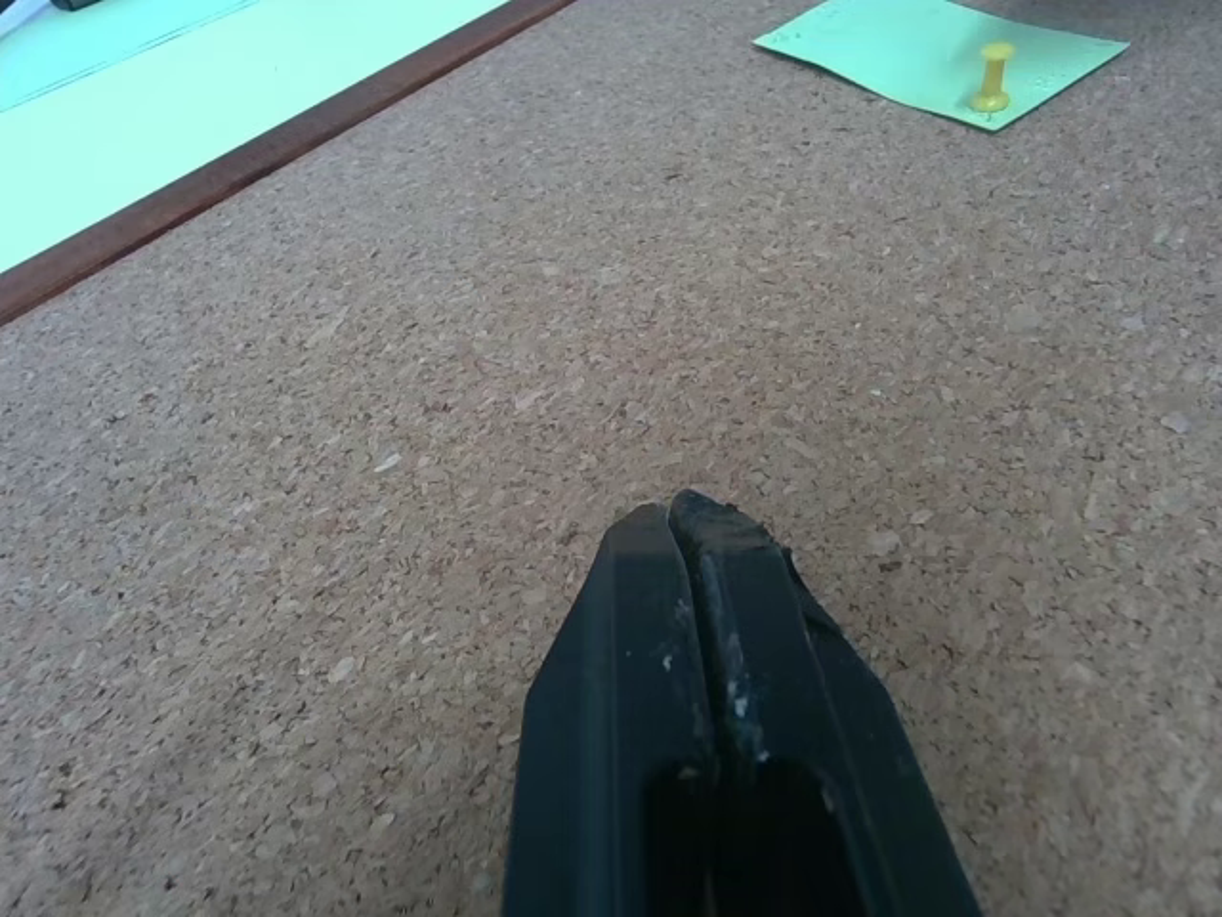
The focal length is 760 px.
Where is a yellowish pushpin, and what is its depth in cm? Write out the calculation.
Position in the image: (991, 73)
Endpoints: (987, 112), (996, 42)
Apparent size = √((996 − 987)² + (112 − 42)²) = 71 px
True size ≈ 1.5 cm
Depth = focal length × true size ÷ apparent size = 760 × 1.5 ÷ 71 = 16.1 cm
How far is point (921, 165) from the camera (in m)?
0.158
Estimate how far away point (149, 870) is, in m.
0.089
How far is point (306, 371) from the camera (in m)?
0.141
